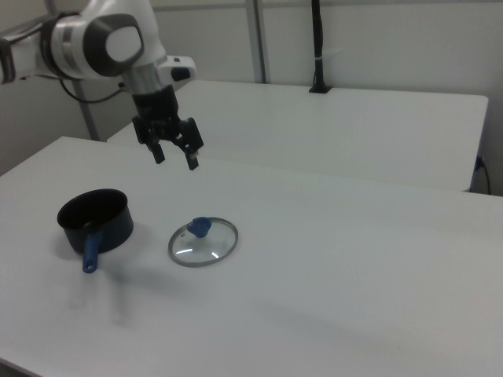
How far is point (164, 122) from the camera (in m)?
0.89
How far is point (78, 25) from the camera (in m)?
0.71
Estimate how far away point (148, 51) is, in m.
0.80
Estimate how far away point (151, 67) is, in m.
0.81
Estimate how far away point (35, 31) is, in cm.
75.0
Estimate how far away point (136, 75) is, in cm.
80.9
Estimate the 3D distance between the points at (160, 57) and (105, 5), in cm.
12.6
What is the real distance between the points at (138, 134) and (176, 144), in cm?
10.5
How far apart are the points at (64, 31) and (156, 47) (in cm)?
15.0
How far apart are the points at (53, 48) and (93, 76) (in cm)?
7.1
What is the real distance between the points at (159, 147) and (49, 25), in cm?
30.8
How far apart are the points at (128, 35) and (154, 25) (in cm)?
8.0
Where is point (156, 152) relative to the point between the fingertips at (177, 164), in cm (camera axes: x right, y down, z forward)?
-4.3, -2.4, 0.9
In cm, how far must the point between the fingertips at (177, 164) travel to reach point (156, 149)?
5.3
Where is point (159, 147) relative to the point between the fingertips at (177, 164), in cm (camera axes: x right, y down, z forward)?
-3.7, -3.6, 1.4
